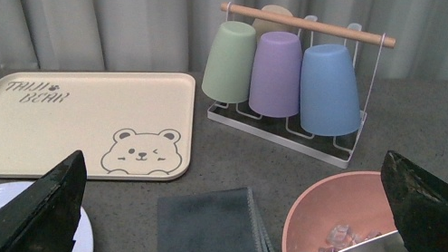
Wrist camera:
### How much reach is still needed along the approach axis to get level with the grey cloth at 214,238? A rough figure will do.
About 18 cm.

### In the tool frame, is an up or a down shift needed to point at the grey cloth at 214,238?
Down.

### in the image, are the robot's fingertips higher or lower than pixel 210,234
Higher.

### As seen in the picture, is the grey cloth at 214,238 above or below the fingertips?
Below.

